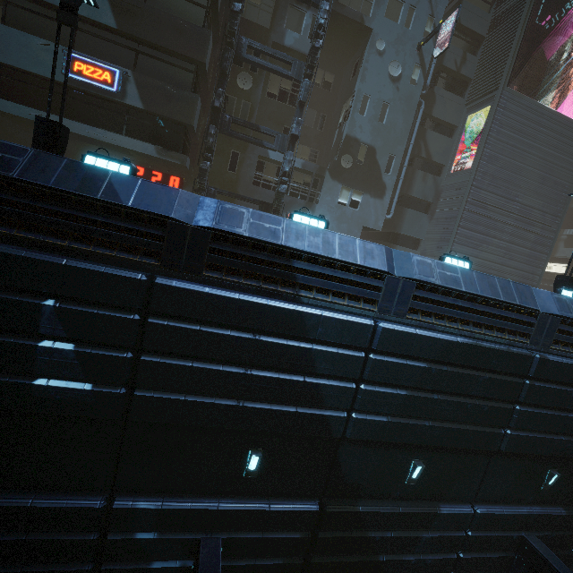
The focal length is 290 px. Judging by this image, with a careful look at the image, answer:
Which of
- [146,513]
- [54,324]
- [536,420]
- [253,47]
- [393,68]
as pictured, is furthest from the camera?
[393,68]

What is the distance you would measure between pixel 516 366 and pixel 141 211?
12.0 meters

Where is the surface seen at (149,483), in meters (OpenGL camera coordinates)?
(-3.68, -5.28, -7.67)

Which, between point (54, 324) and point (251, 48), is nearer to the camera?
point (54, 324)

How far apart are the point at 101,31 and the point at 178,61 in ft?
11.4

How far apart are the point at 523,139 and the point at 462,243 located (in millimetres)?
8374

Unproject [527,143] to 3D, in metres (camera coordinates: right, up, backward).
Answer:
(17.33, 10.26, -20.58)

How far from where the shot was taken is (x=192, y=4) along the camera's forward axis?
551 inches

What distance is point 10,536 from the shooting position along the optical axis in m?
6.98

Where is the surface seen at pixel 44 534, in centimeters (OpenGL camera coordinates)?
(-607, -620, -718)

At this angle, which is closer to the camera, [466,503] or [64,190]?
[64,190]

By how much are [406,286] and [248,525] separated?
27.4ft

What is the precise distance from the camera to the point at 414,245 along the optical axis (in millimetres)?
24125

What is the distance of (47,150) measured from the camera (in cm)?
798

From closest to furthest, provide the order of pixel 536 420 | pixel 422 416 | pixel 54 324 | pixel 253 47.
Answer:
1. pixel 54 324
2. pixel 422 416
3. pixel 536 420
4. pixel 253 47

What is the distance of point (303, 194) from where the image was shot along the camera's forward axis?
63.8 ft

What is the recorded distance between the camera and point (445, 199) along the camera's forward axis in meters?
22.3

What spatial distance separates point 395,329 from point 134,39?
17556 millimetres

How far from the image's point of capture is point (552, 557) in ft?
33.7

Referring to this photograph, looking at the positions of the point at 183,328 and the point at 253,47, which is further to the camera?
the point at 253,47

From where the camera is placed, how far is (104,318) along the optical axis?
21.3ft

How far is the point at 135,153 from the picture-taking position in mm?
15055

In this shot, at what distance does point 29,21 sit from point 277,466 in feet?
69.0
